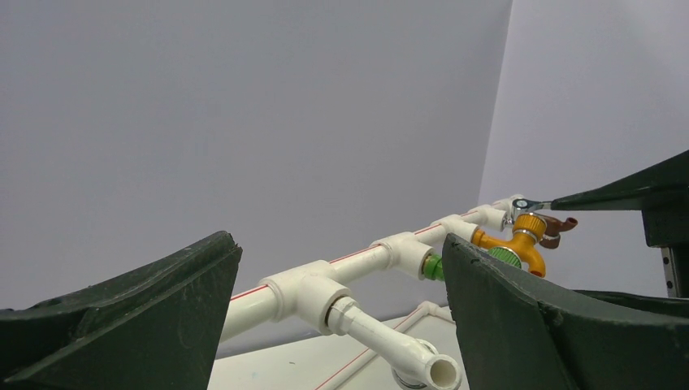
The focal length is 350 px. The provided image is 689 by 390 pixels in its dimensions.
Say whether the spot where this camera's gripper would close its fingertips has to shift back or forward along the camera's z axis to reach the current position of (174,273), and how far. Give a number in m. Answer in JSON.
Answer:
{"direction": "back", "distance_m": 0.052}

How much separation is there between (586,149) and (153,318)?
37.39 inches

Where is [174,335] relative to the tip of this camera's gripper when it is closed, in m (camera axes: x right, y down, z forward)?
(-0.043, 0.021, -0.053)

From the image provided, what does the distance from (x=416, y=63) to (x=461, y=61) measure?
0.144 m

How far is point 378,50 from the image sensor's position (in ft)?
2.516

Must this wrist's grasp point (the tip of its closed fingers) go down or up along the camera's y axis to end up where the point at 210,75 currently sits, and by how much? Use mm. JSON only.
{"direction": "up", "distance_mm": 237}

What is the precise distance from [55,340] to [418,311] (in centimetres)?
101.7

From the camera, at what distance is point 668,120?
0.684 meters

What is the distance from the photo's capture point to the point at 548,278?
892 mm

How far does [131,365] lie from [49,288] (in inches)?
27.68

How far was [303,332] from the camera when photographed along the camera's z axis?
85.5cm

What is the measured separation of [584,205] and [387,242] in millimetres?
182

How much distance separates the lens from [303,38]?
68.2 cm

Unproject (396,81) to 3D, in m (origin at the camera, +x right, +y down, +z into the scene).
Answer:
(0.107, -0.270, 0.808)

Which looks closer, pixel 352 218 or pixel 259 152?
pixel 259 152

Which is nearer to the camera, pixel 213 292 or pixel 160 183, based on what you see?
pixel 213 292

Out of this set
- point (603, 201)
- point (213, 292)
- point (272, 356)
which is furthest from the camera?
point (272, 356)

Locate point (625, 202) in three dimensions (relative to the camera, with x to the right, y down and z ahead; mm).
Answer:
(227, 3, 287)

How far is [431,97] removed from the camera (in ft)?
2.847

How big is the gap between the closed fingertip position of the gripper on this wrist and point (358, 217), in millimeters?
706

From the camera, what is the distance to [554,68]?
86.1cm

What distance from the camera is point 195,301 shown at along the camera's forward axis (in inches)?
4.26

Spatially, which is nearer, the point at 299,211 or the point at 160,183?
the point at 160,183

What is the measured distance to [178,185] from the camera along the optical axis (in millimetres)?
647

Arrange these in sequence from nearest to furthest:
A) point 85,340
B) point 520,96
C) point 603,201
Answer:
point 85,340 < point 603,201 < point 520,96

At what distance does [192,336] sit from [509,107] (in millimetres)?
1029

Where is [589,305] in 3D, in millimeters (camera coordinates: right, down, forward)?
(52, 23, 75)
